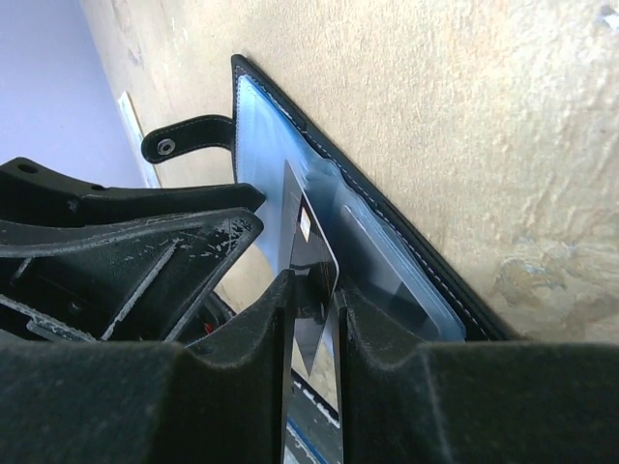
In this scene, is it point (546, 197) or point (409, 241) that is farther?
point (409, 241)

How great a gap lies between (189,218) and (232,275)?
19.0 centimetres

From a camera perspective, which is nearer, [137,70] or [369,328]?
[369,328]

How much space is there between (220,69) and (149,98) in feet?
0.725

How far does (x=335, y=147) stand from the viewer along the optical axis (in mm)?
133

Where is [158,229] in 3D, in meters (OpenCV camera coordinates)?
(-0.062, -0.003, 0.149)

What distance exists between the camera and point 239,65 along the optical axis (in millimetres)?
164

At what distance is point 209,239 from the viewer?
0.156m

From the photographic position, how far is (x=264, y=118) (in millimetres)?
155

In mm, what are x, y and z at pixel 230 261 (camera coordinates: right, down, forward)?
(-36, 10, 162)

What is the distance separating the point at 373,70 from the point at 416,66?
1.6cm

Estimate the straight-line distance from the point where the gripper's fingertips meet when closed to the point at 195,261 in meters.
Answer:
0.050

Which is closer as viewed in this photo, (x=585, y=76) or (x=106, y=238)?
(x=585, y=76)

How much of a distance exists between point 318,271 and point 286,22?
90mm

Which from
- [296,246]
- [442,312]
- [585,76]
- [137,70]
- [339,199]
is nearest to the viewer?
[585,76]

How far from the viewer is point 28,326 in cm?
14.4

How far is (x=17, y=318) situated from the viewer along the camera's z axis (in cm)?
14.5

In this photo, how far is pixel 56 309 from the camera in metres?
0.146

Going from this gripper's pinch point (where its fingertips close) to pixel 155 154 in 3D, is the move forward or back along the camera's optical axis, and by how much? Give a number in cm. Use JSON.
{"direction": "forward", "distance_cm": 4.5}

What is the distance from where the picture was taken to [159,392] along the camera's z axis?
0.032 m

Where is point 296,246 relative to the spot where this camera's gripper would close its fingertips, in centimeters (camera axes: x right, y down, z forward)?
(-0.7, -1.2, 1.3)

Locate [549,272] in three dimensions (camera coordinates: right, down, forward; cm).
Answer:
(5.1, 0.8, 8.1)

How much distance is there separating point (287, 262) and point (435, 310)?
0.087 metres

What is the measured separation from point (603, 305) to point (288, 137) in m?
0.107

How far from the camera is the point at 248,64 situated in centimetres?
16.2

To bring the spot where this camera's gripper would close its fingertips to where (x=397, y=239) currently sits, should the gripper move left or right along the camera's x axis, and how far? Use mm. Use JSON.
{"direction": "right", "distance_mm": 26}

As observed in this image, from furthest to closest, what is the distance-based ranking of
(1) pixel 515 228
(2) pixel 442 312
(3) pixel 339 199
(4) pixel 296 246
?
(4) pixel 296 246, (3) pixel 339 199, (2) pixel 442 312, (1) pixel 515 228
